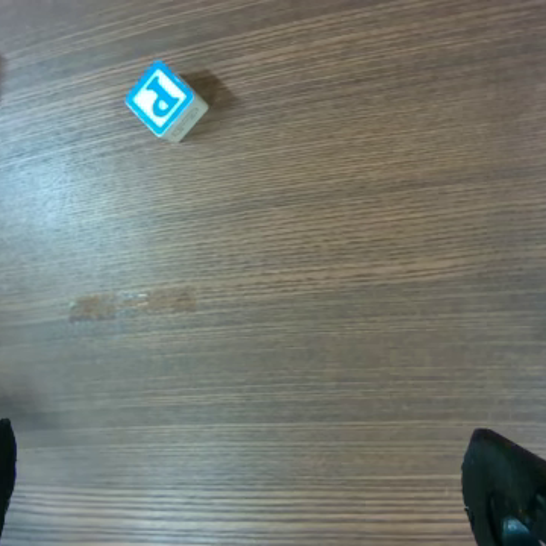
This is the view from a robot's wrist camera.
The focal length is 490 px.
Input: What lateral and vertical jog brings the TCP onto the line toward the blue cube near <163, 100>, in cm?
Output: left 4.3cm and up 4.5cm
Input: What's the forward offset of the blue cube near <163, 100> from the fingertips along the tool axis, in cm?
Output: 20.7cm
